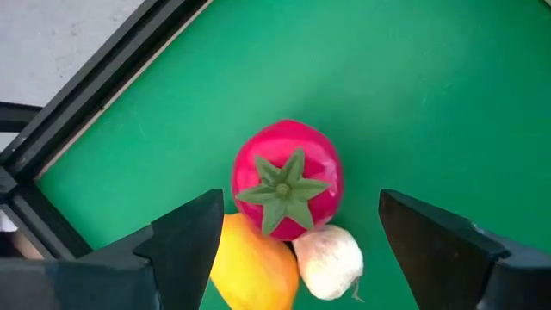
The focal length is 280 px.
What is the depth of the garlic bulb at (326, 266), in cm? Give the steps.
True span ≈ 4.0 cm
Endpoints: (301, 274), (362, 257)
Span in the image = √((362 − 301)² + (274 − 257)²) = 63 px
Depth = focal length × true span / span in the image = 280 × 4.0 / 63 = 17.8 cm
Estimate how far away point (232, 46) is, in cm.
20.0
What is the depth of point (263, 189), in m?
0.140
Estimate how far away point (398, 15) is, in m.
0.187
